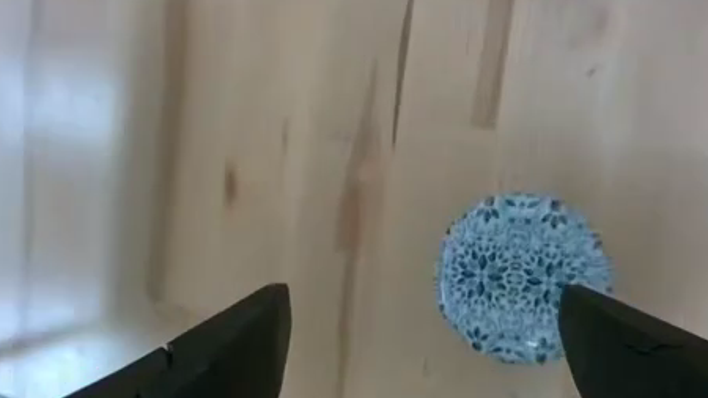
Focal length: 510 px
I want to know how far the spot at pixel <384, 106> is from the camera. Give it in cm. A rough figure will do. 28
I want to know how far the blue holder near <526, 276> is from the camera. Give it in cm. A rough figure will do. 21
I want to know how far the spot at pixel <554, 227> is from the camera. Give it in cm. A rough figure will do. 21
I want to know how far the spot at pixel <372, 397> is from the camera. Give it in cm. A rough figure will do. 27
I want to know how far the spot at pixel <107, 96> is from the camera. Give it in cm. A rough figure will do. 34
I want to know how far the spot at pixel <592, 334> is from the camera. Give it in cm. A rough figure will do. 9
